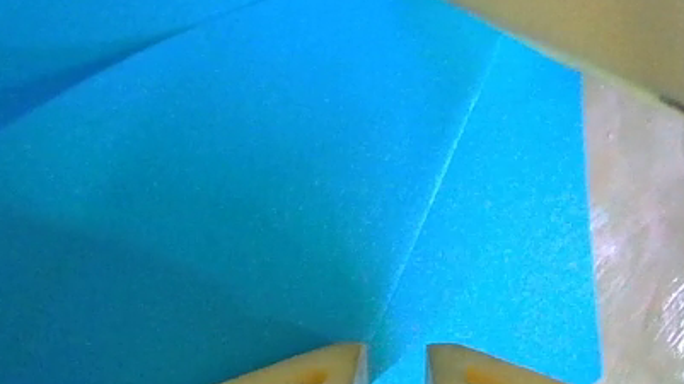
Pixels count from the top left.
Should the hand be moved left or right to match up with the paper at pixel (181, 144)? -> left
